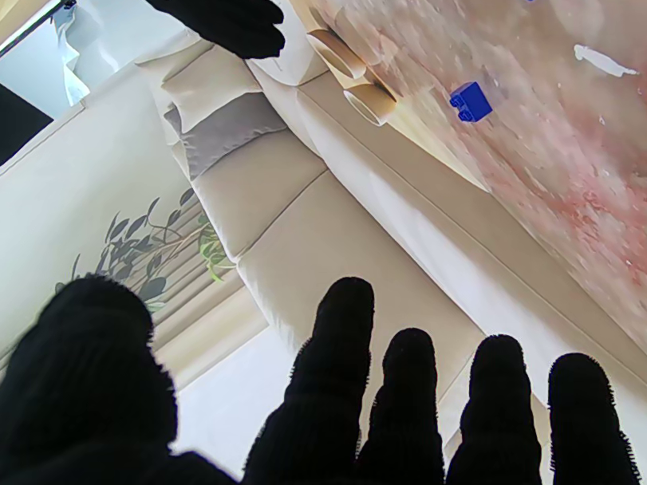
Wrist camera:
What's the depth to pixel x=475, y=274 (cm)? 52.2 cm.
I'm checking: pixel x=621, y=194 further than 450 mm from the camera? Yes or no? No.
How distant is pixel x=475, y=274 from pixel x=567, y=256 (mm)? 110 mm.
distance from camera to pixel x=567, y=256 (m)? 0.446 m.
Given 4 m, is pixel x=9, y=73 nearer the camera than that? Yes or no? Yes.
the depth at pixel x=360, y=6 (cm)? 53.0 cm.
